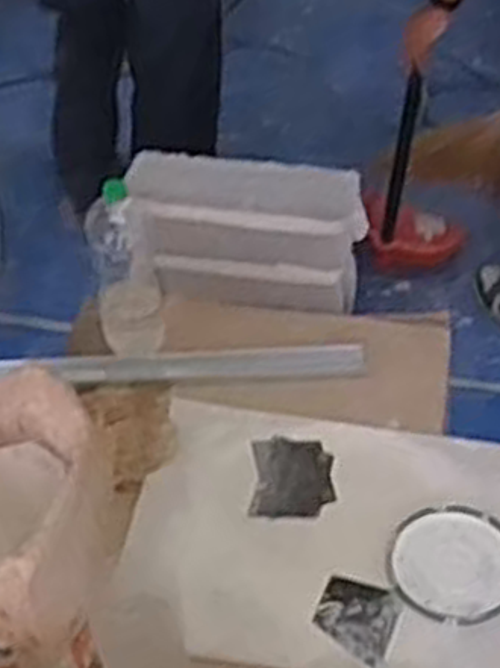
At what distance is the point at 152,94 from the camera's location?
2.300 meters

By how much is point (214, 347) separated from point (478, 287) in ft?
3.532

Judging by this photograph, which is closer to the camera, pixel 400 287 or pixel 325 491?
pixel 325 491

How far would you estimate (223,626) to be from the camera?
1368 mm

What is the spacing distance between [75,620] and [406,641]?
1.372ft

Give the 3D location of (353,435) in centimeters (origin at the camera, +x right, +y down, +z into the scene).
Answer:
(14.9, 14.6, 157.7)

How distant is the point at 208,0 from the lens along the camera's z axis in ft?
7.179

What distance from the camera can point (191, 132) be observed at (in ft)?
7.696

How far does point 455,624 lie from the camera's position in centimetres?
134.2

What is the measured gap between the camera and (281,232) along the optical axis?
5.452 feet

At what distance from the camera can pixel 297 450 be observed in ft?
5.130

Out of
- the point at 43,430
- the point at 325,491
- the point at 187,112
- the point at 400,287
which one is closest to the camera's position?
the point at 43,430

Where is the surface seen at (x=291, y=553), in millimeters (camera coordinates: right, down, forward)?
(56, 292, 1453)

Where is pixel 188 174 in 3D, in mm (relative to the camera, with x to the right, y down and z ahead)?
(-88, -230, 1647)

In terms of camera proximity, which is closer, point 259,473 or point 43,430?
point 43,430

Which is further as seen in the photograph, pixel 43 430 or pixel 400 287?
pixel 400 287

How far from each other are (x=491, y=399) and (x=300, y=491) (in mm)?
1003

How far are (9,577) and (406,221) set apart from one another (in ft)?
5.851

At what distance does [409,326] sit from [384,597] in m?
0.485

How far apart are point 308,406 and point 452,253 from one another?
0.977m

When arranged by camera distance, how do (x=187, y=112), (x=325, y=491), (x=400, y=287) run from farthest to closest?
(x=400, y=287) → (x=187, y=112) → (x=325, y=491)

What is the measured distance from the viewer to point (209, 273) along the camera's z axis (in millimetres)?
1705

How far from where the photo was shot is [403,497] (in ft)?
4.947
